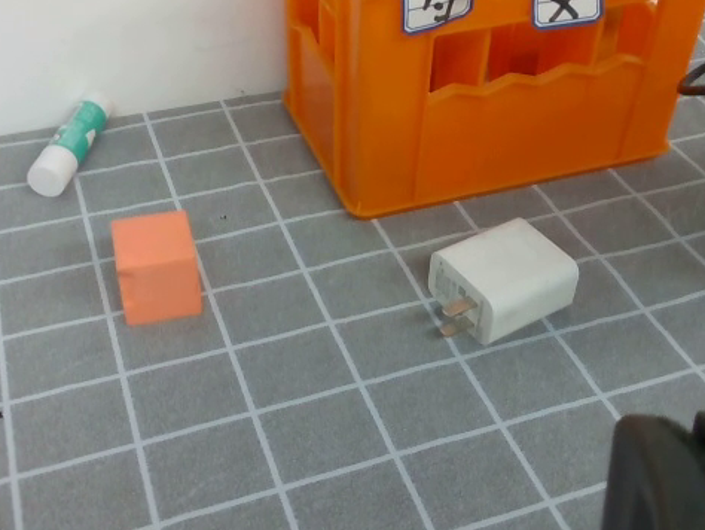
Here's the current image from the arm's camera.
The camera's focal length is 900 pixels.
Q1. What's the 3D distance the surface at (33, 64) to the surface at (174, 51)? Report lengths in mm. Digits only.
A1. 84

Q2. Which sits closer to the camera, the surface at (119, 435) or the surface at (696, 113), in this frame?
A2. surface at (119, 435)

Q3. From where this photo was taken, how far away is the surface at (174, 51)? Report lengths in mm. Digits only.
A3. 552

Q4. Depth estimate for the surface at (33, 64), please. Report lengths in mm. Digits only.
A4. 524

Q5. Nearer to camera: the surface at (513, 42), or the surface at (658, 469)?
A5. surface at (658, 469)

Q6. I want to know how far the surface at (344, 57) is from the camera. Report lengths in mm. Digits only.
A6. 440

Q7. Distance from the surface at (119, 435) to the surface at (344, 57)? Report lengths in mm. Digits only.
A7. 207

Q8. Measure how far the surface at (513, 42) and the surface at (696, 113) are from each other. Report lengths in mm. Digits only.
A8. 187

